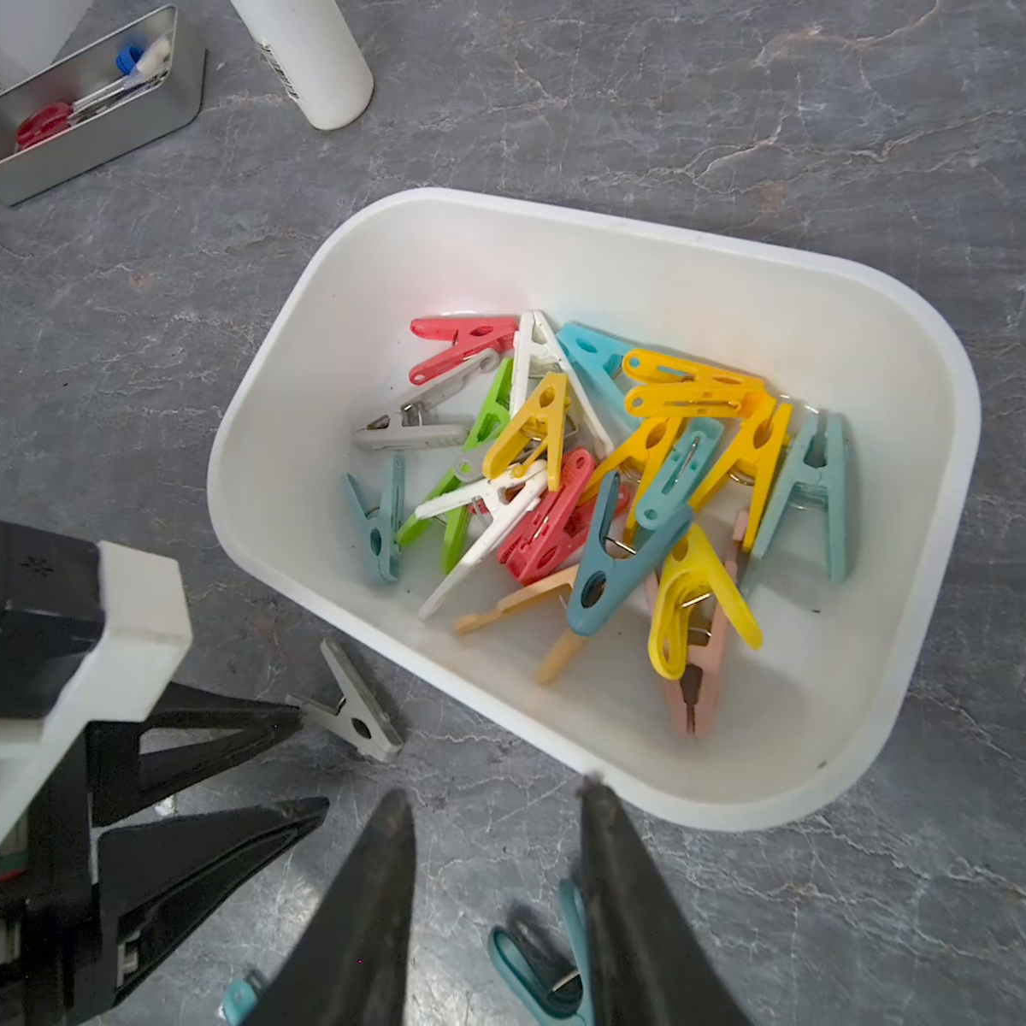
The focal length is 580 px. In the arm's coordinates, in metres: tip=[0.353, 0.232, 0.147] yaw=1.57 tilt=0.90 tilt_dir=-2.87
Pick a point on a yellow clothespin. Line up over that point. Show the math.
Yellow clothespin: at (692, 571)
Where the gripper would land: (601, 788)
Error right in the image: about 0.040 m
Error up in the image: about 0.066 m
Image right, in the arm's axes = (cos(yaw), sin(yaw)) = (cos(1.57), sin(1.57)) = (0.001, 1.000)
Image up, in the arm's axes = (-sin(yaw), cos(yaw)) = (-1.000, 0.001)
Move = error right * image right + error up * image up = 0.040 * (0.001, 1.000) + 0.066 * (-1.000, 0.001) = (-0.066, 0.040) m
Goal = tip + move = (0.353, 0.232) + (-0.066, 0.040) = (0.287, 0.272) m
Distance to move = sqrt((-0.066)^2 + 0.040^2) = 0.077 m
Already lined up (within 0.02 m)? 0.077 >= 0.02, so no
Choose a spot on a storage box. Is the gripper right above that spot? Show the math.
Storage box: at (789, 315)
Where the gripper would land: (601, 788)
Error right in the image: about 0.080 m
Error up in the image: about 0.142 m
Image right, in the arm's axes = (cos(yaw), sin(yaw)) = (cos(1.57), sin(1.57)) = (0.001, 1.000)
Image up, in the arm's axes = (-sin(yaw), cos(yaw)) = (-1.000, 0.001)
Move = error right * image right + error up * image up = 0.080 * (0.001, 1.000) + 0.142 * (-1.000, 0.001) = (-0.142, 0.080) m
Goal = tip + move = (0.353, 0.232) + (-0.142, 0.080) = (0.211, 0.312) m
Distance to move = sqrt((-0.142)^2 + 0.080^2) = 0.163 m
Lined up (within 0.02 m)? 0.163 >= 0.02, so no
